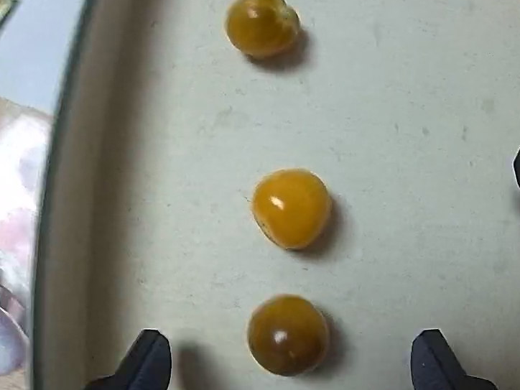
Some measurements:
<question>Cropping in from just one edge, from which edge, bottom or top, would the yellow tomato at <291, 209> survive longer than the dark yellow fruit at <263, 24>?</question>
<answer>top</answer>
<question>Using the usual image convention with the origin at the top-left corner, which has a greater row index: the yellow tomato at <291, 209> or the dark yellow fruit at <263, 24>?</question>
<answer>the yellow tomato</answer>
